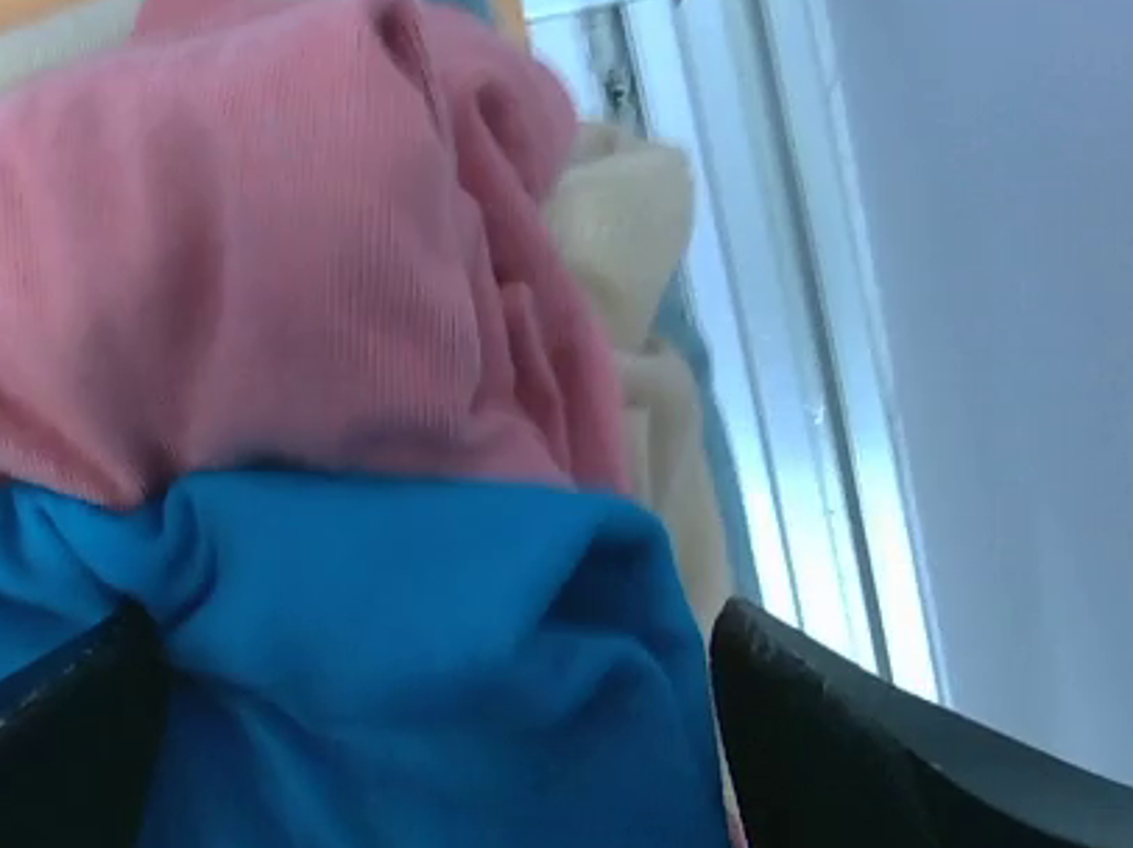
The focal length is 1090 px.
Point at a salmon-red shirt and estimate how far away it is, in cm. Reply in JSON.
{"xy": [126, 299], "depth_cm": 10.7}
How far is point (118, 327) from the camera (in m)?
0.108
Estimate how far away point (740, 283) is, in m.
0.237
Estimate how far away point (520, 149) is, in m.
0.130
